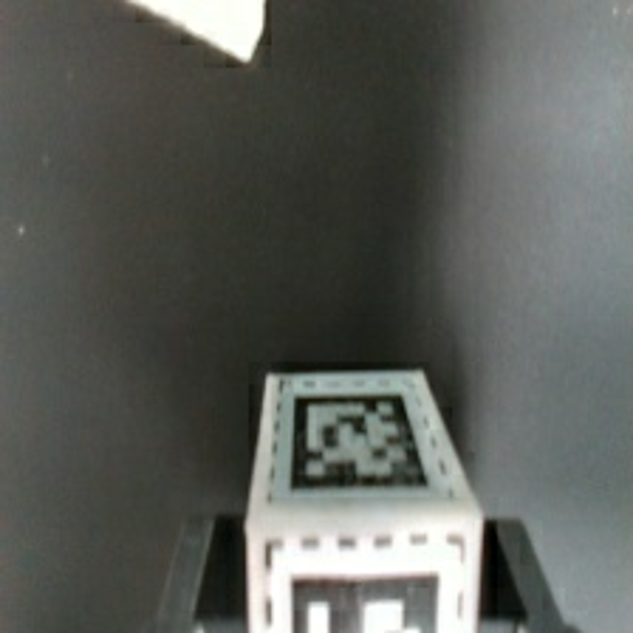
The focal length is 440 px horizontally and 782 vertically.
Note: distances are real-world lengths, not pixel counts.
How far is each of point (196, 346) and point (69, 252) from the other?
0.03m

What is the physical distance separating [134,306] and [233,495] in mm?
31

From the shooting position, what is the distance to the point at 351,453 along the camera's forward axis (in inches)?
2.67

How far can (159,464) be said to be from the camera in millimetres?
97

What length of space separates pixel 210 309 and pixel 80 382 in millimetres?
29

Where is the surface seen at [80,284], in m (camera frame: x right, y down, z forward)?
(-0.049, -0.003, 0.091)

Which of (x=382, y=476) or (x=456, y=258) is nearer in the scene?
(x=382, y=476)

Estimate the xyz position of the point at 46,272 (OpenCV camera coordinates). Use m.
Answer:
(-0.055, -0.004, 0.091)

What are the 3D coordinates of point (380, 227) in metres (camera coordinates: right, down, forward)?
(0.012, -0.009, 0.089)

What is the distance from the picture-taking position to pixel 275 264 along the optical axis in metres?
0.09

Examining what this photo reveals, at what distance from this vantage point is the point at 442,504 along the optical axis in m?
0.06

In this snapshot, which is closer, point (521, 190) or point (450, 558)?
point (450, 558)

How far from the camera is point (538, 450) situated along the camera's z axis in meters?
0.10

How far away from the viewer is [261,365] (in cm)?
9.4

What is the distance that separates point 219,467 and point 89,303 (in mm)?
33

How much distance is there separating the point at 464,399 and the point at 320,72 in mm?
48

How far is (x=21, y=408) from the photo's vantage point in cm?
9.5

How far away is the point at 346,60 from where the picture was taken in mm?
84

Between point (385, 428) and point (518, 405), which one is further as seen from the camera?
point (518, 405)

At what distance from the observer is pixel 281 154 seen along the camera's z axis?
8.7 cm
